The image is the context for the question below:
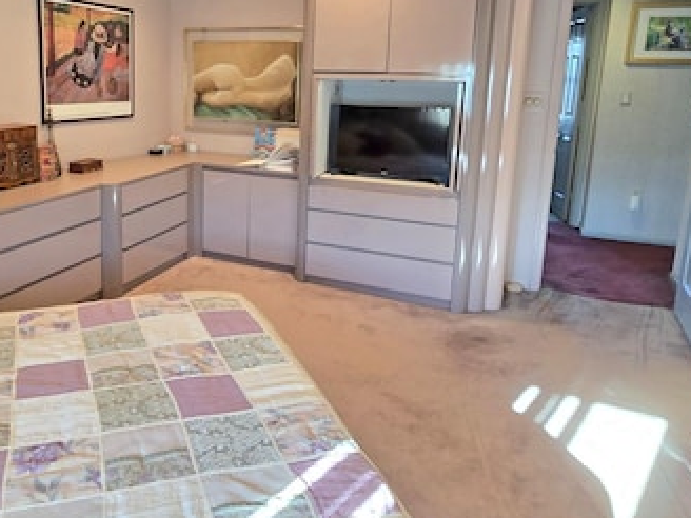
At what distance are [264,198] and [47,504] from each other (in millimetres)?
2979

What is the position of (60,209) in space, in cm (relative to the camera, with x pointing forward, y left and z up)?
(293, 156, 27)

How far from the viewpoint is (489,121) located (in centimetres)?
343

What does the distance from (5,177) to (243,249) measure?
1736 mm

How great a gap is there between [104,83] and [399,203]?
7.06ft

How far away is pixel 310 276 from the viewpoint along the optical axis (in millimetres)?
3993

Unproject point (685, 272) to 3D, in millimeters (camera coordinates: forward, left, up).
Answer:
(3820, -1926, -34)

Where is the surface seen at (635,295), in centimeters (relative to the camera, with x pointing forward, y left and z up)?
(424, -183, -19)

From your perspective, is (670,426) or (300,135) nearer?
(670,426)

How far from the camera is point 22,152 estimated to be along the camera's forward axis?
2.96 metres

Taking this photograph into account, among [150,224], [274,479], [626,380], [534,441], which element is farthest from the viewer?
[150,224]

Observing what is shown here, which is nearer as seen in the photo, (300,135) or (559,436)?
(559,436)

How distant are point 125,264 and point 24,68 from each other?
1327mm

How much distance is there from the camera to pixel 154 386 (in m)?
1.64

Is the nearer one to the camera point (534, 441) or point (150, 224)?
point (534, 441)

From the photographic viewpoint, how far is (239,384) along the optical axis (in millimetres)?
1693

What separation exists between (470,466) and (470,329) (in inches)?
48.2

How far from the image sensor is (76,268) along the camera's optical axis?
3.13 m

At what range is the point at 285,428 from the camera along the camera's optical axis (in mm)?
1522

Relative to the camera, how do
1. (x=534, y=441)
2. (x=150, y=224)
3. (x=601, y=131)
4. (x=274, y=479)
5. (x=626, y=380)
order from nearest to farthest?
(x=274, y=479)
(x=534, y=441)
(x=626, y=380)
(x=150, y=224)
(x=601, y=131)

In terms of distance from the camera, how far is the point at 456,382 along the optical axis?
294 centimetres

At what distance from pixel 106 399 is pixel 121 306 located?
0.61m

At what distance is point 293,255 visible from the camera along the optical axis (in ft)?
13.3
